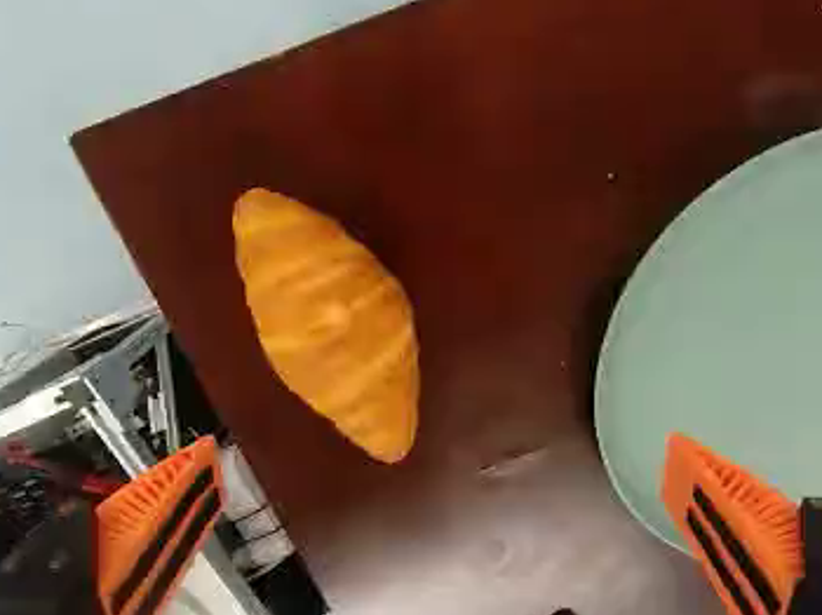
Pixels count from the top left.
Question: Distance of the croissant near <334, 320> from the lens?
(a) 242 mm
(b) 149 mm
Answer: a

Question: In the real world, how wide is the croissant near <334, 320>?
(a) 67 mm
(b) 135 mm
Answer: a

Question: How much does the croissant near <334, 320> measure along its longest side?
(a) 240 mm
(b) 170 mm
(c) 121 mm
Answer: c

